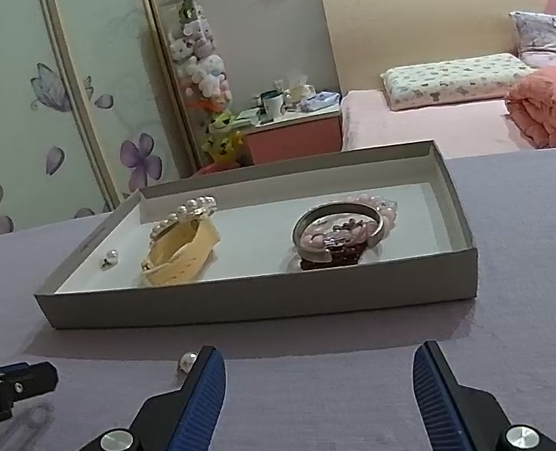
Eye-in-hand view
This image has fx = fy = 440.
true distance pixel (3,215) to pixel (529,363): 52.2 in
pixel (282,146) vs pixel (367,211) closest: pixel (367,211)
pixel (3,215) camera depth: 44.3 in
